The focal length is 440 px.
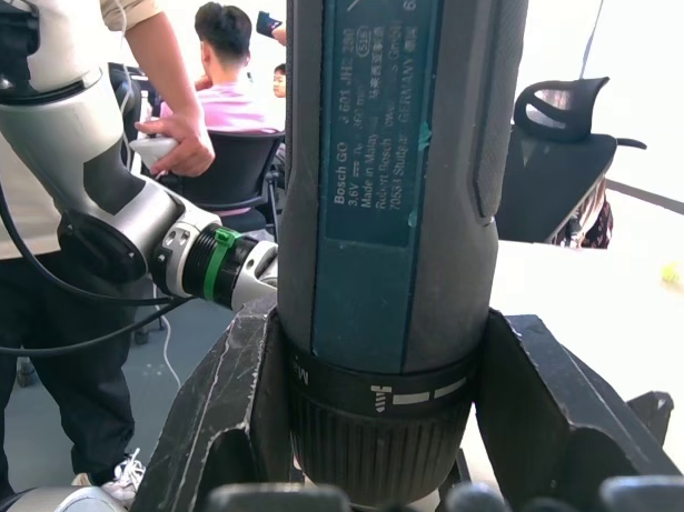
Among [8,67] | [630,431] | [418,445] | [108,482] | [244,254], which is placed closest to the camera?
[630,431]

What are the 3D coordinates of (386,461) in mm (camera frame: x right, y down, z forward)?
(8, 38, 81)

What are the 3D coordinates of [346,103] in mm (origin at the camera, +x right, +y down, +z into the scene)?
(1, -21, 61)

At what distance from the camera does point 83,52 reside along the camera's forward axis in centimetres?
24.8

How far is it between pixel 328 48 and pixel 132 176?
296 millimetres

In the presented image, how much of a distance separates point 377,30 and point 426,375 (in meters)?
0.052

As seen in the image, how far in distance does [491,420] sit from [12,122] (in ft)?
0.936

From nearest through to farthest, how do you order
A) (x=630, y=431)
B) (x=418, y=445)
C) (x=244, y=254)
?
(x=630, y=431), (x=418, y=445), (x=244, y=254)

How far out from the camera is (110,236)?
301 mm

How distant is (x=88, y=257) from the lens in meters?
0.312

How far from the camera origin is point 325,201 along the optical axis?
6.5cm

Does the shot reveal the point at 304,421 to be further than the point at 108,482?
No

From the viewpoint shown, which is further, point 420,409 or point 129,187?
point 129,187

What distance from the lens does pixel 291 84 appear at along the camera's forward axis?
6.5cm

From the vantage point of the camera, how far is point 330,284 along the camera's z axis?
68 mm

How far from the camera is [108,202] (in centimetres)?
29.9

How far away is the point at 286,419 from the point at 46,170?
268mm

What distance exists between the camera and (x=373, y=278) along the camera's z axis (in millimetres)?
66

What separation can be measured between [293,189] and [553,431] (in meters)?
0.051

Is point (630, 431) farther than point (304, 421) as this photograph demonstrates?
No

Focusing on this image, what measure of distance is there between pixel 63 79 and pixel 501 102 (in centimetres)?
26.3

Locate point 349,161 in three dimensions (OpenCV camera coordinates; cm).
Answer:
(0.1, -1.3, 6.2)

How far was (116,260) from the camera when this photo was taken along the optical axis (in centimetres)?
30.9
